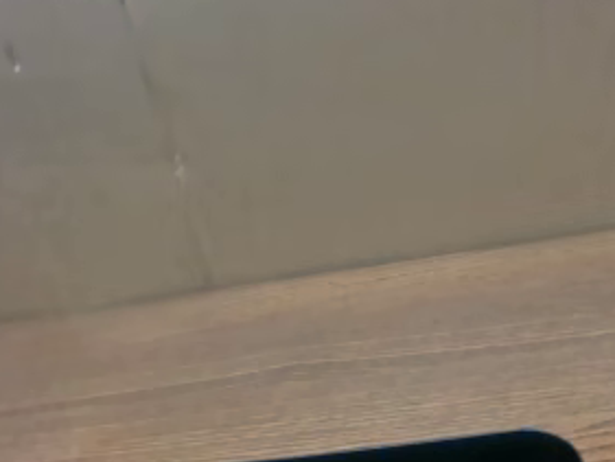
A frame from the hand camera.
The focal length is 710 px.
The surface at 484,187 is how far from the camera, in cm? 59.9
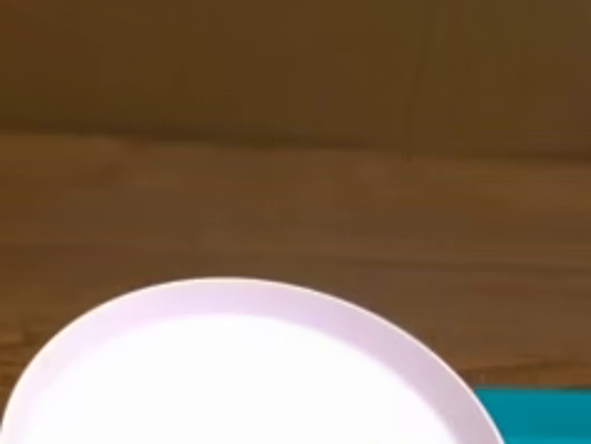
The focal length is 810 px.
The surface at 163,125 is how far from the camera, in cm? 61.6
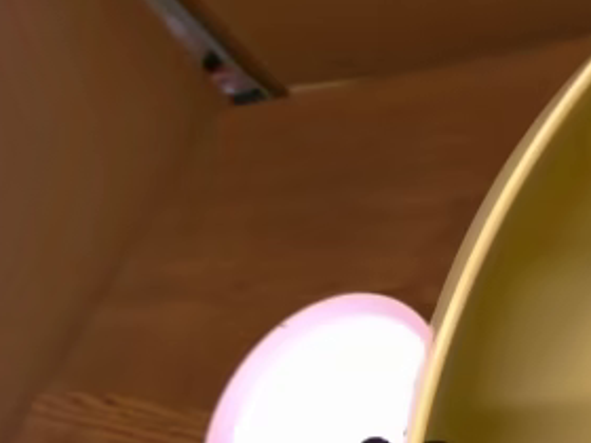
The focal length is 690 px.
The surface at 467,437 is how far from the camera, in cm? 10.4
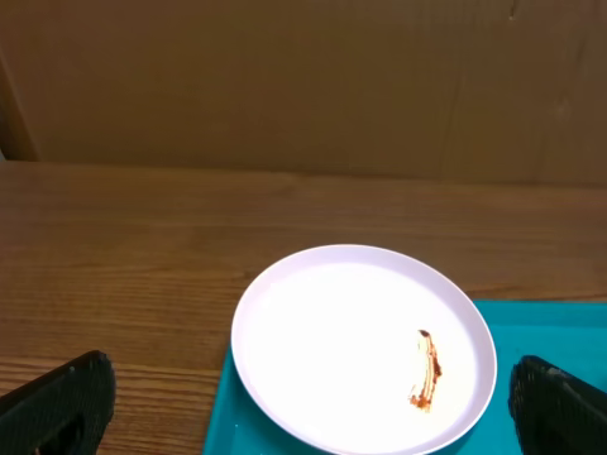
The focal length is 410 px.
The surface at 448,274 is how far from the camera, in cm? 40.6
